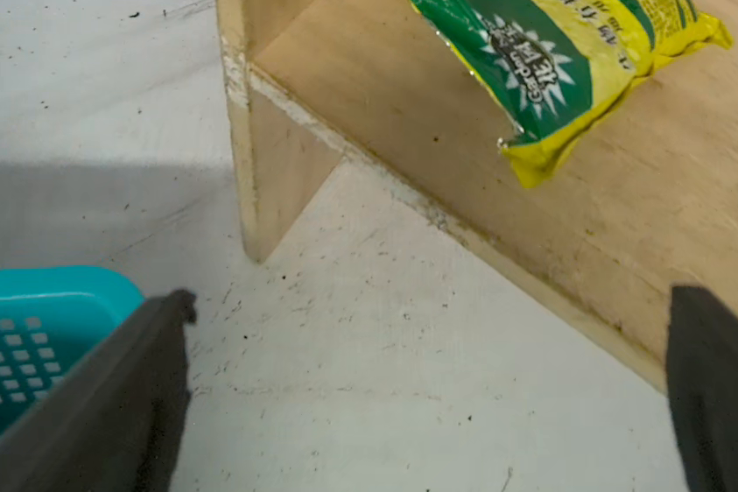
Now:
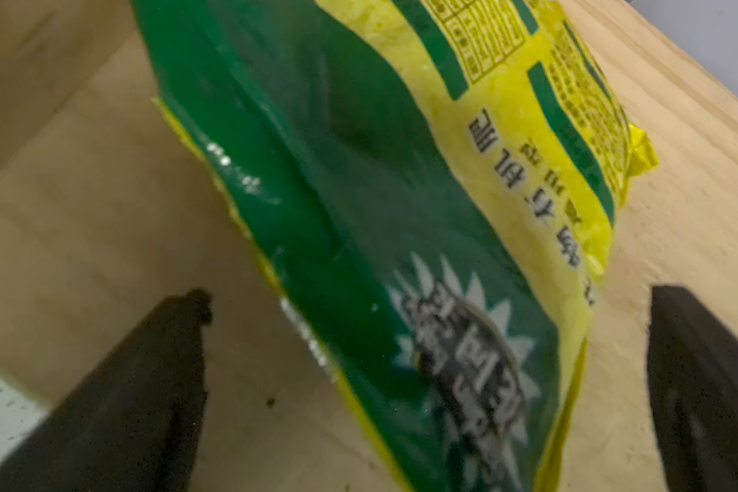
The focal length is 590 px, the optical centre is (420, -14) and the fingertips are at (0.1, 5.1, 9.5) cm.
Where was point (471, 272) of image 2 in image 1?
[530, 27]
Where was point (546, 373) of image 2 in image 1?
[578, 77]
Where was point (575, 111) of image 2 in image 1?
out of view
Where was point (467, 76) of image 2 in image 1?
out of view
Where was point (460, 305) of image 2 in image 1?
[520, 34]
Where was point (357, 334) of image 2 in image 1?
[457, 29]
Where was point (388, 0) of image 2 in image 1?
out of view
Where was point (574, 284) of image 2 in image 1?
[609, 51]
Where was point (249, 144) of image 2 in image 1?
out of view
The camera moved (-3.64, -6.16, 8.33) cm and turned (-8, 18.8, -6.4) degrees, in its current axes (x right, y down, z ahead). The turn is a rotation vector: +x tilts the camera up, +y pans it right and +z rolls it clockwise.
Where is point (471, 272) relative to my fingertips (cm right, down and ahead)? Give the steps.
In image 1: (530, 27)
Lens distortion: small
With the camera's turn undone = (530, 27) rotated by (8, -18.8, 6.4) degrees = (334, -55)
Parallax in y = -55 - 272 = -327 px
Pixels from centre = -55 - (-14) = -41 px
Depth = (focal length · move down - pixels from centre · move ahead) / parallax = (590 · (-6.16) - (-41) · 8.33) / (-327) = (-3634.4 - (-341.53)) / (-327) = -3292.87 / (-327) = 10.1 cm
Right of the camera ≈ 0.9 cm
Down from the camera ≈ 4.6 cm
From the fingertips = (right, down, depth) - fingertips = (0.9, 4.6, 10.1) - (0.1, 5.1, 9.5) = (0.8, -0.5, 0.6) cm
Between the fingers? maybe
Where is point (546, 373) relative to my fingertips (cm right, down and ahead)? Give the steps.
In image 1: (578, 77)
Lens distortion: small
With the camera's turn undone = (578, 77) rotated by (8, -18.8, 6.4) degrees = (374, -2)
Parallax in y = -2 - 373 = -375 px
Pixels from centre = -2 - (-14) = 12 px
Depth = (focal length · move down - pixels from centre · move ahead) / parallax = (590 · (-6.16) - 12 · 8.33) / (-375) = (-3634.4 - 99.96) / (-375) = -3734.36 / (-375) = 10.0 cm
Right of the camera ≈ 2.1 cm
Down from the camera ≈ 6.1 cm
From the fingertips = (right, down, depth) - fingertips = (2.1, 6.1, 10.0) - (0.1, 5.1, 9.5) = (2.0, 1.0, 0.5) cm
Between the fingers? maybe
